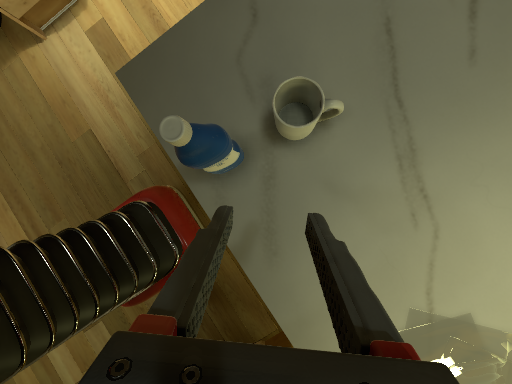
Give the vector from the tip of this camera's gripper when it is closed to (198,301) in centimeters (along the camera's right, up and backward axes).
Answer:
(-3.1, -2.0, 8.3)

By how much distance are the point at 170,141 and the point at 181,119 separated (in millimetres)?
25

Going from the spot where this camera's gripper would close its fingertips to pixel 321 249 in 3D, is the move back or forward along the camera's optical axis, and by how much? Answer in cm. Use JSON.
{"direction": "back", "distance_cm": 4.6}

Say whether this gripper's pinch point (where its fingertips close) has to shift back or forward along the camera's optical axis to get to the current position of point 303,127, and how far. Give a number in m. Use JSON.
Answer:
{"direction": "forward", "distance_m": 0.184}

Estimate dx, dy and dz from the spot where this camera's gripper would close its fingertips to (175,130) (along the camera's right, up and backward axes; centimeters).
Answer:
(-9.3, 8.4, -7.0)

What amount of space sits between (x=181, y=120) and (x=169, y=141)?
0.025 m

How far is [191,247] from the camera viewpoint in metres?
0.110

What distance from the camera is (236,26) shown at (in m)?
0.459

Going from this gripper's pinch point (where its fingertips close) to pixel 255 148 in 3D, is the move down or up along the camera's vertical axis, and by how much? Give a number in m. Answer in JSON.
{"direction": "up", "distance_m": 0.106}

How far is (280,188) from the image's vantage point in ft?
1.472

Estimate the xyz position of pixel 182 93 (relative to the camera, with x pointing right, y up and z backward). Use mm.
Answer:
(-152, 203, -473)

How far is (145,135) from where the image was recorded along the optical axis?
1285 mm

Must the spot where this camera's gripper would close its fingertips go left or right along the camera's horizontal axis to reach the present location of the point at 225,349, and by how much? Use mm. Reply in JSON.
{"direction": "left", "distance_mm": 17}

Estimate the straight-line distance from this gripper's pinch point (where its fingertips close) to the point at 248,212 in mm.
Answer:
291

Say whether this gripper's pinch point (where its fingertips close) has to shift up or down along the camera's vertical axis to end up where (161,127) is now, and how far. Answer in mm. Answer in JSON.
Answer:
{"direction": "up", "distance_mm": 87}

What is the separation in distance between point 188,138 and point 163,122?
0.029 meters

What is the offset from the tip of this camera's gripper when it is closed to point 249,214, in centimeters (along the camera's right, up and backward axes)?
(-2.3, -2.5, -28.9)

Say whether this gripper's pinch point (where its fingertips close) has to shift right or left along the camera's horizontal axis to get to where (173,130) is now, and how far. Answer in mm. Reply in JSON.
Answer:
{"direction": "left", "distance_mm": 95}

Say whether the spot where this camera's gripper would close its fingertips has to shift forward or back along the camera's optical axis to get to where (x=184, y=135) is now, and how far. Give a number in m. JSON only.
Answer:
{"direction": "forward", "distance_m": 0.071}

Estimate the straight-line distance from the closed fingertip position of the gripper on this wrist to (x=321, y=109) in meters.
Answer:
0.248
